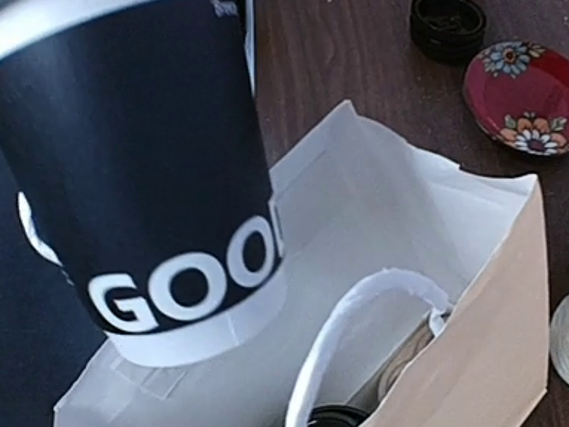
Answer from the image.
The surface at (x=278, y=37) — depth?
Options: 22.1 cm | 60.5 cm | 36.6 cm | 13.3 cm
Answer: 60.5 cm
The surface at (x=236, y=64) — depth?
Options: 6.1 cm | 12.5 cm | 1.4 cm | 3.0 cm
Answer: 12.5 cm
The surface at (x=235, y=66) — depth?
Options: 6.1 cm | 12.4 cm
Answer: 12.4 cm
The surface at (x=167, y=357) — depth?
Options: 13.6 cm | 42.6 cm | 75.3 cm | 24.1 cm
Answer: 13.6 cm
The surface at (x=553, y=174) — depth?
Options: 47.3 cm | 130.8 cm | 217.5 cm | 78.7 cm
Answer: 47.3 cm
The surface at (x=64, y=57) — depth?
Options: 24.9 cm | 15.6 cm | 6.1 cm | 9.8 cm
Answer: 9.8 cm
